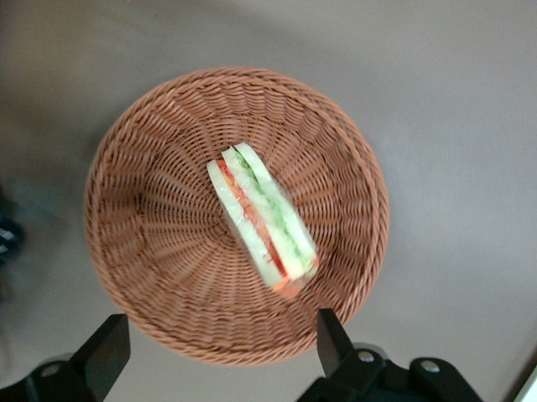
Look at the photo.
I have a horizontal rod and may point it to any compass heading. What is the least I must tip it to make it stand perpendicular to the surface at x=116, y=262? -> approx. 36°
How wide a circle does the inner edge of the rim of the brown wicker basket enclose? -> approx. 274 mm
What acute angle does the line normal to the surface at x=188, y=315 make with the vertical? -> approx. 55°
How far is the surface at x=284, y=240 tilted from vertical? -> approx. 48°
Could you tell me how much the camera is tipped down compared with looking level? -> approx. 81°
